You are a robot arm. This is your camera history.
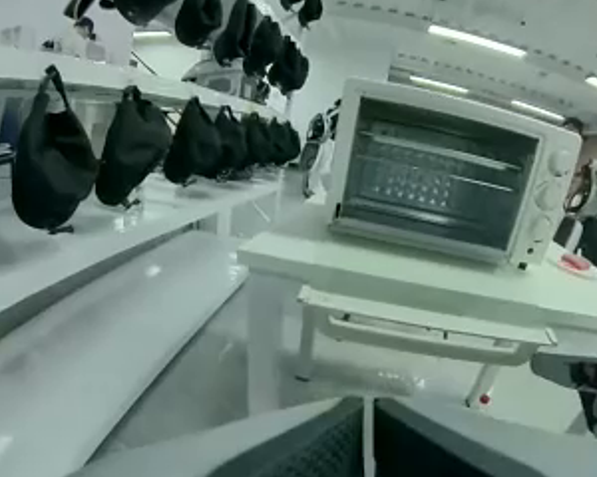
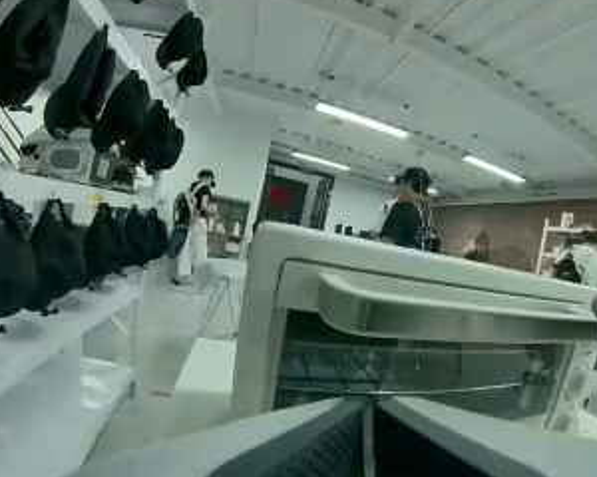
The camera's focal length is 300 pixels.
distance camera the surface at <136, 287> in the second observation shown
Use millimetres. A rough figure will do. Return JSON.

{"result_mm": 1427}

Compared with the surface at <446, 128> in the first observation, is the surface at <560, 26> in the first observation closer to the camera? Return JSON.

{"result": false}

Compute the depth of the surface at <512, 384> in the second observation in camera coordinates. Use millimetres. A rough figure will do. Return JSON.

{"result_mm": 250}

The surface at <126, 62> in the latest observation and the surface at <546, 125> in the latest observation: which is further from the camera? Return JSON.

{"result": "surface at <546, 125> in the latest observation"}

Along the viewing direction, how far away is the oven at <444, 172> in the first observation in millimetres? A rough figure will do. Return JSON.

{"result_mm": 475}

